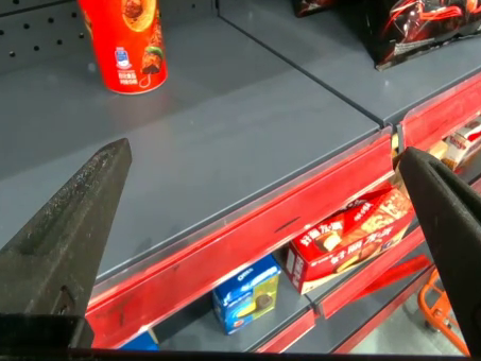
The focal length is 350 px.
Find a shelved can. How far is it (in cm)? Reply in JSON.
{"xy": [121, 32], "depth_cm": 29.4}
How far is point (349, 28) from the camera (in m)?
0.443
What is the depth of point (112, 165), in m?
0.112
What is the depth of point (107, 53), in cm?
31.1
